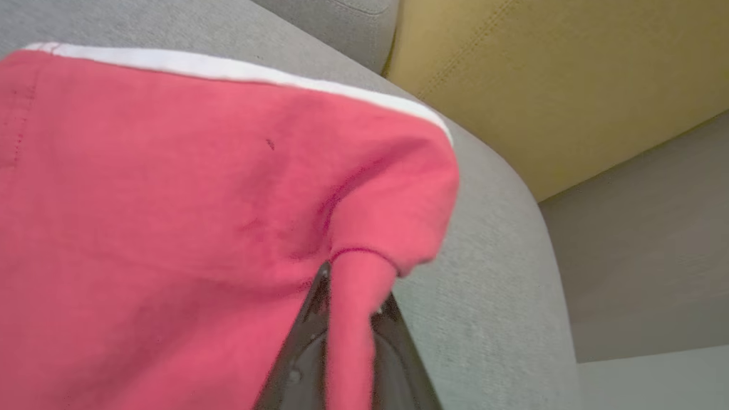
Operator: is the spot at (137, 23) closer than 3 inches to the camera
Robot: No.
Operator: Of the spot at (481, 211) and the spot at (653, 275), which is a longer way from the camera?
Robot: spot at (653, 275)
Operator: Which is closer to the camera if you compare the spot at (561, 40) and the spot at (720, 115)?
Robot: spot at (561, 40)
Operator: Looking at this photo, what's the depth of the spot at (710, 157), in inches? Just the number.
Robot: 16.0
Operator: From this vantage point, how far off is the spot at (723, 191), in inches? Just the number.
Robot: 15.3
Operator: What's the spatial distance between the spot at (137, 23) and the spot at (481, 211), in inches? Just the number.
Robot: 10.6
